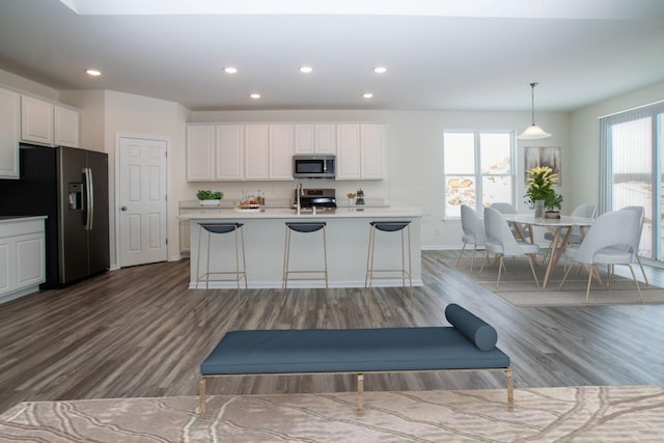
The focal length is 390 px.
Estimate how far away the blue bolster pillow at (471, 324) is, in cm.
201.4
